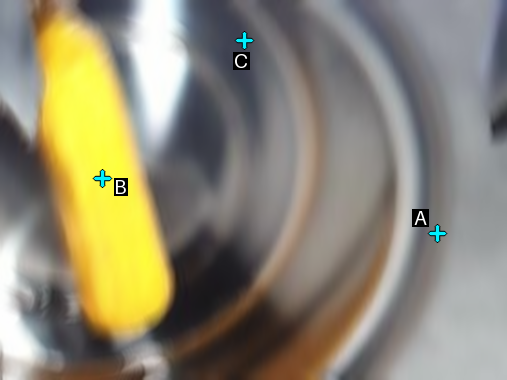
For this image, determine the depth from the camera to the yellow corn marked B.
0.329 meters
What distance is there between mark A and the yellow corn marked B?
0.135 meters
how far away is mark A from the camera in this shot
0.324 meters
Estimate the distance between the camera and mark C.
0.363 meters
